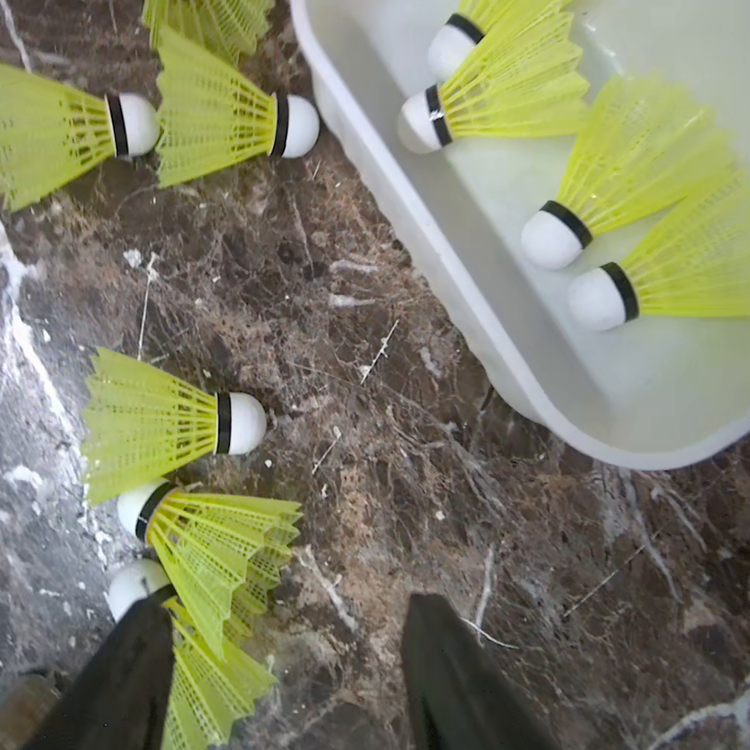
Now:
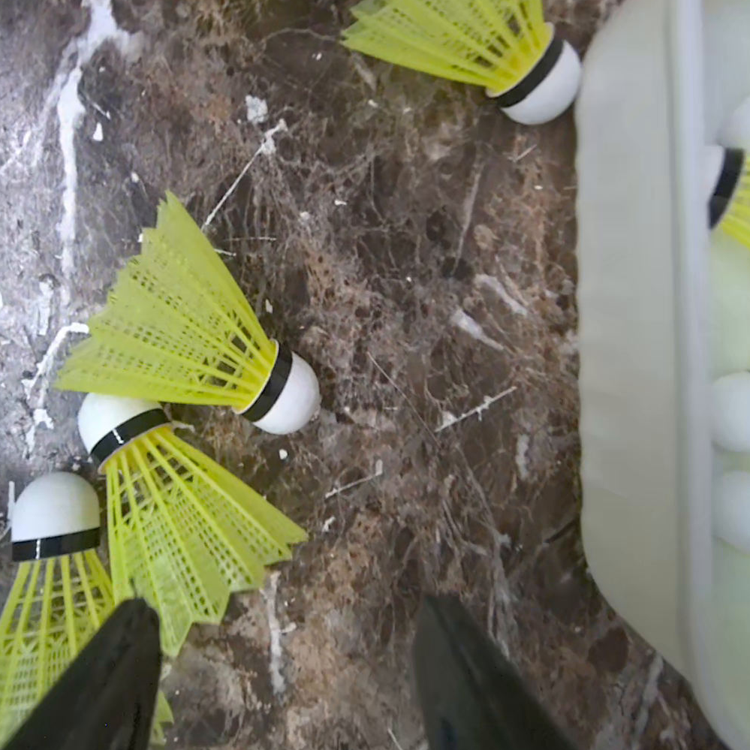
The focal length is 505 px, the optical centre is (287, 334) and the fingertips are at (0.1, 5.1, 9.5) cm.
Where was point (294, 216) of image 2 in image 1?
[192, 306]
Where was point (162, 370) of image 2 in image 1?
[143, 453]
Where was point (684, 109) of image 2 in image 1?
[340, 103]
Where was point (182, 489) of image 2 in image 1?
[197, 520]
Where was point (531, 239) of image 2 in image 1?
[352, 220]
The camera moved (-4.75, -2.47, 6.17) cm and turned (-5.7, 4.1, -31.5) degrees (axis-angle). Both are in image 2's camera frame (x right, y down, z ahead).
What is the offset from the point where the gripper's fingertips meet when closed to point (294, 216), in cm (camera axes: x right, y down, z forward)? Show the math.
Same point in image 1: (192, 306)
Lens distortion: small
Without the rotation = (192, 306) rotated by (5.7, -4.1, 31.5) degrees = (197, 200)
Disparity in x = 197 - 294 = -97 px
Pixels from centre = 197 - 287 = -90 px
Depth = (focal length * move right - pixels from centre * move ahead) / disparity = (505 * (-4.75) - (-90) * 6.17) / (-97) = (-2398.75 - (-555.3)) / (-97) = -1843.45 / (-97) = 19.0 cm
Right of the camera ≈ 0.2 cm
Down from the camera ≈ -4.1 cm
From the fingertips = (right, down, depth) - fingertips = (0.2, -4.1, 19.0) - (0.1, 5.1, 9.5) = (0.1, -9.2, 9.5) cm
Between the fingers? no
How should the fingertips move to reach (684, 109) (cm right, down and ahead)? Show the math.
Same point in image 1: (340, 103)
Lens distortion: small
Without the rotation = (340, 103) rotated by (5.7, -4.1, 31.5) degrees = (437, 101)
Disparity in x = 437 - 684 = -247 px
Pixels from centre = 437 - 287 = 150 px
Depth = (focal length * move right - pixels from centre * move ahead) / disparity = (505 * (-4.75) - 150 * 6.17) / (-247) = (-2398.75 - 925.5) / (-247) = -3324.25 / (-247) = 13.5 cm
Right of the camera ≈ 10.6 cm
Down from the camera ≈ -5.6 cm
From the fingertips = (right, down, depth) - fingertips = (10.6, -5.6, 13.5) - (0.1, 5.1, 9.5) = (10.5, -10.7, 4.0) cm
Between the fingers? no
